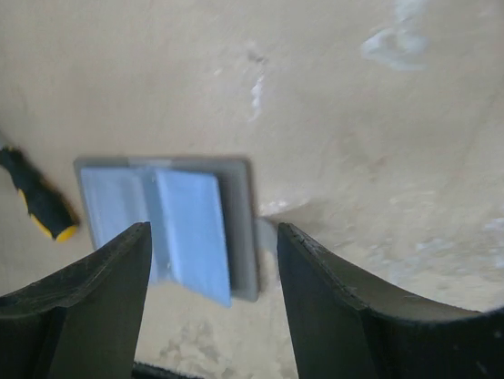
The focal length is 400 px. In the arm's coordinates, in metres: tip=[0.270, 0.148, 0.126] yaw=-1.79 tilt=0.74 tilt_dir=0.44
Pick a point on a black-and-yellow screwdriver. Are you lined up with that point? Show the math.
Black-and-yellow screwdriver: at (50, 214)
Going straight down, the gripper lands at: (304, 168)
Offset right in the picture ≈ -0.212 m
Offset up in the picture ≈ -0.064 m
Picture right, in the arm's axes = (cos(yaw), sin(yaw)) = (cos(-1.79), sin(-1.79)) = (-0.217, -0.976)
Picture up, in the arm's axes = (-sin(yaw), cos(yaw)) = (0.976, -0.217)
Move = offset right * picture right + offset up * picture up = -0.212 * (-0.217, -0.976) + (-0.064) * (0.976, -0.217) = (-0.016, 0.221) m
Target = tip + move = (0.270, 0.148) + (-0.016, 0.221) = (0.254, 0.369) m
Distance to move = sqrt((-0.016)^2 + 0.221^2) = 0.222 m
Lined up (within 0.02 m)? 0.222 >= 0.02, so no
